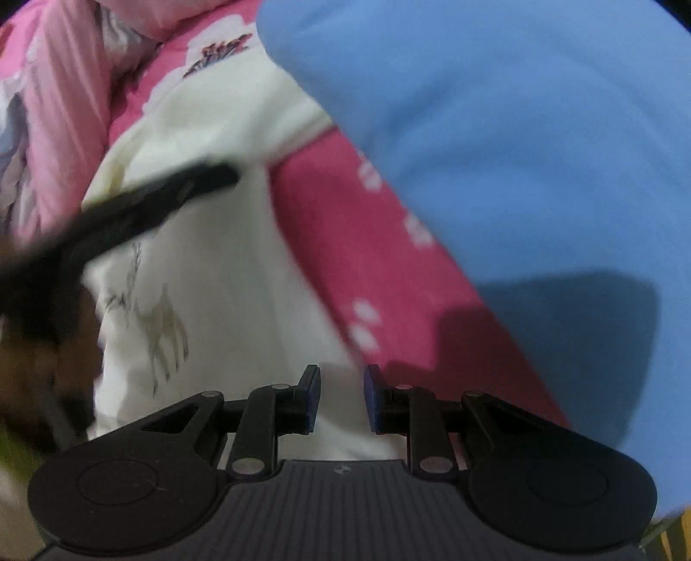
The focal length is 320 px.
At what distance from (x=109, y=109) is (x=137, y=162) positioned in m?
0.223

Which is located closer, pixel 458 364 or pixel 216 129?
pixel 458 364

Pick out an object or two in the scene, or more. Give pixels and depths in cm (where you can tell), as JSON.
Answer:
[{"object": "blue garment", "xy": [518, 151]}, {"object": "pink floral bedsheet", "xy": [367, 259], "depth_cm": 17.7}]

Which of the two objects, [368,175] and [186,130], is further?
[186,130]

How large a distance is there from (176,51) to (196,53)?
0.211ft

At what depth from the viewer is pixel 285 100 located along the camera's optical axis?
0.206 metres

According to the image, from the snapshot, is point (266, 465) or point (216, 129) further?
point (216, 129)

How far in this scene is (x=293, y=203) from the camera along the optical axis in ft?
0.647

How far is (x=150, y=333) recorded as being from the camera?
24.5cm

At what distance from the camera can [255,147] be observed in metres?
0.209

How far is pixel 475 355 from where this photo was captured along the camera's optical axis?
0.499ft

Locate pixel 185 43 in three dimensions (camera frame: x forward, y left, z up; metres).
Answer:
(0.283, 0.207, 0.331)

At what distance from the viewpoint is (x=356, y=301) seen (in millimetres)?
178

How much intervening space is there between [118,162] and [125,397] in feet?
0.898

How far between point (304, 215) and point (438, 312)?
0.323ft

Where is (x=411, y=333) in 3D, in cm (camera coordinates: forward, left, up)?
(16.5, -3.5, -1.9)

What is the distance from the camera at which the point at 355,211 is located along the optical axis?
181 mm

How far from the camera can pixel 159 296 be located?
23.8cm
